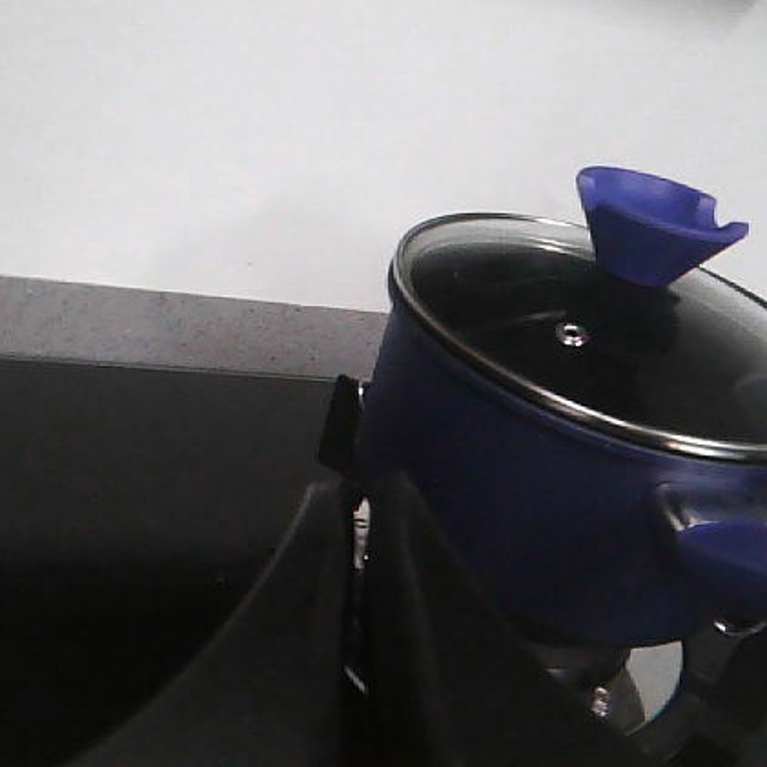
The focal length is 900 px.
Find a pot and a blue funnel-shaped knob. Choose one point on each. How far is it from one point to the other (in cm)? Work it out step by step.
Pot: at (547, 474), depth ≈ 27.3 cm
Blue funnel-shaped knob: at (654, 226), depth ≈ 28.7 cm
Offset in the image plane ≈ 8.5 cm
Depth offset = 28.7 − 27.3 = 1.4 cm
Total distance = √(offset in the image plane² + depth offset²) = √(8.5² + 1.4²) = 8.6 cm
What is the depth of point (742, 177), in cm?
62.7
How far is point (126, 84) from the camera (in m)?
0.51
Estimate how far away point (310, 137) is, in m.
0.55
